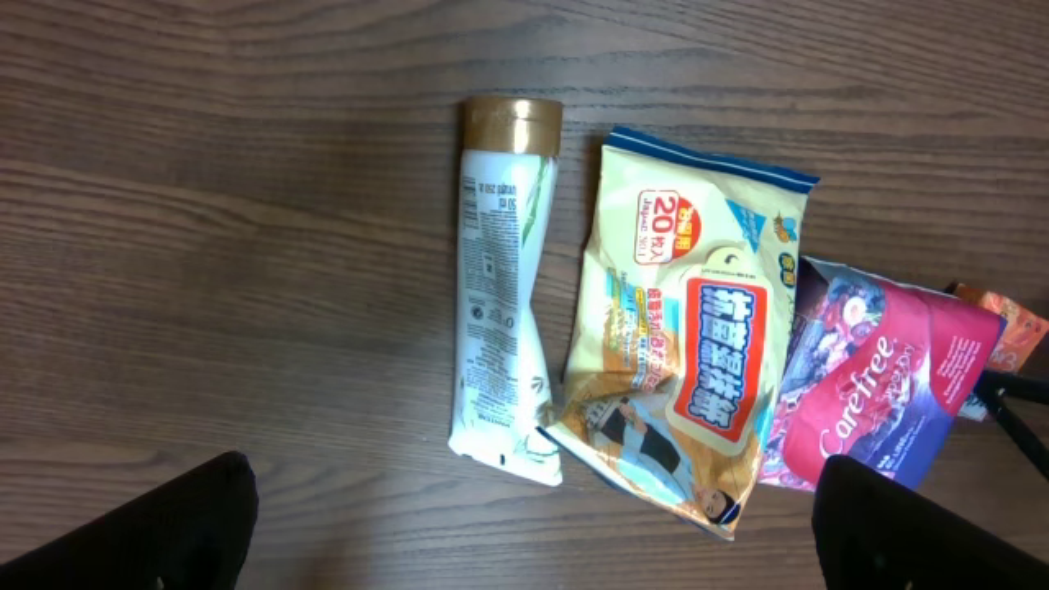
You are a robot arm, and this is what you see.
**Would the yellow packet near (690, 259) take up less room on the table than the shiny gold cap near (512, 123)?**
No.

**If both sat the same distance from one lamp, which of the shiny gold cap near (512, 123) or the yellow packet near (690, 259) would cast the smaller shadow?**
The shiny gold cap.

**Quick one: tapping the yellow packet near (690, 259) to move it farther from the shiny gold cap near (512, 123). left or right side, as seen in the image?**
Left.

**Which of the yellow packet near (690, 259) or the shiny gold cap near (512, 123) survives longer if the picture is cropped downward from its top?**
The yellow packet.

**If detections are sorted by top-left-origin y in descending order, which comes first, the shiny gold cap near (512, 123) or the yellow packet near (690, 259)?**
The yellow packet.

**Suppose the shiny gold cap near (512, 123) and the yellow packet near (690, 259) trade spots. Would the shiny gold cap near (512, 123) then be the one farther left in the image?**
No.

